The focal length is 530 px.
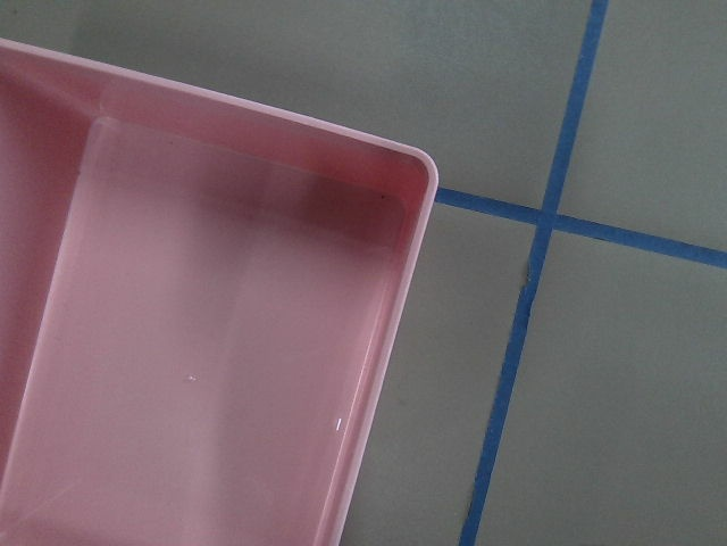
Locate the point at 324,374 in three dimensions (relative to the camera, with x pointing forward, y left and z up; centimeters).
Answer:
(35.1, 2.7, -6.9)

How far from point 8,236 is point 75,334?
0.079 meters

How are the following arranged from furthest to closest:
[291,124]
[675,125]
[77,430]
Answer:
[77,430] → [675,125] → [291,124]

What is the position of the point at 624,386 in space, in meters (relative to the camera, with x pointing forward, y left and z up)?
(0.343, -0.169, -0.075)

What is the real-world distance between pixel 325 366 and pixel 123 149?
0.200 m

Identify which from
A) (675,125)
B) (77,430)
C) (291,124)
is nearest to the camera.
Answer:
(291,124)

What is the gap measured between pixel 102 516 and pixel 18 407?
95 millimetres

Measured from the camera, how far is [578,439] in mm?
345

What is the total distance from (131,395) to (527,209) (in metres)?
0.294

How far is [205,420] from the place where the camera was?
356 mm

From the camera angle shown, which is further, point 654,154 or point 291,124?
point 654,154

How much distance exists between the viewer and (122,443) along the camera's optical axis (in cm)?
35.9

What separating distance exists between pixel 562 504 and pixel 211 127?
1.075ft

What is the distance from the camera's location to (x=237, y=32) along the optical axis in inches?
13.88

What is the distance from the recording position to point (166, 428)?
357mm

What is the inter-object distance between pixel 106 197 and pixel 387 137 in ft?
0.638

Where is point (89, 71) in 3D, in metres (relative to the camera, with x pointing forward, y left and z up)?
(0.262, 0.138, 0.100)

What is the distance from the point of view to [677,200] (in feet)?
1.111

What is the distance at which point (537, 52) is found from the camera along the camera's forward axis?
0.342m

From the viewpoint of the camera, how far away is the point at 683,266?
339mm

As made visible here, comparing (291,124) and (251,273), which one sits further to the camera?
(251,273)

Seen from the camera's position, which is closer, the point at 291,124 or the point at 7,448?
the point at 291,124

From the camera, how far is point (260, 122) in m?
0.268
